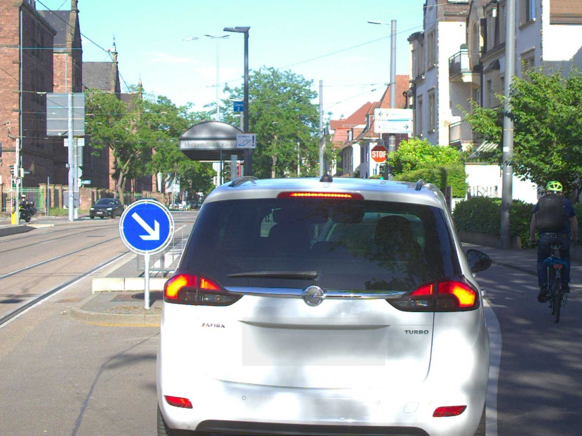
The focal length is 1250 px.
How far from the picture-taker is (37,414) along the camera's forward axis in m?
8.69

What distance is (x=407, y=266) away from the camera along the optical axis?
248 inches

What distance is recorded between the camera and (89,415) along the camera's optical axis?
8739mm

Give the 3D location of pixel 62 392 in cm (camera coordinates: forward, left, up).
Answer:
(967, 177, -134)

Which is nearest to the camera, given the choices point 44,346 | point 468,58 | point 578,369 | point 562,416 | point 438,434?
point 438,434

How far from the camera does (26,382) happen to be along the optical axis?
33.7 feet

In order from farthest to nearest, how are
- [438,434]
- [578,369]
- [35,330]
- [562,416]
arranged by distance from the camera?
[35,330] > [578,369] > [562,416] > [438,434]

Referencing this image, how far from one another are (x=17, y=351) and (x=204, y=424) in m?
6.32

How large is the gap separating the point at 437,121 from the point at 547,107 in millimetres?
41703

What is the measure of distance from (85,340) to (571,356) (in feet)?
16.4

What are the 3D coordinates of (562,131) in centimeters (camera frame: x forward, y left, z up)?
(3054, -668, 211)

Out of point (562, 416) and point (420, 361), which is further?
point (562, 416)

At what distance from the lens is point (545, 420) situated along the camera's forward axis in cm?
895

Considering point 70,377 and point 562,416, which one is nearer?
point 562,416

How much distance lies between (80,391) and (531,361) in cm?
457

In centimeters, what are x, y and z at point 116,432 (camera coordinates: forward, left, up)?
(801, 112, -137)

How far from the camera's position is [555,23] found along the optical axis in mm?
49382

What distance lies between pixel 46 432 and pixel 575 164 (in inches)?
1085

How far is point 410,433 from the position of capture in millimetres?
6151

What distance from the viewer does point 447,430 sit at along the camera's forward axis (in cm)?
619

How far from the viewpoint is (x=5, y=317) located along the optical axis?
51.1 feet

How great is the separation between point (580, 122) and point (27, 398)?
22.5 m

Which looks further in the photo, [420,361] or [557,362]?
[557,362]
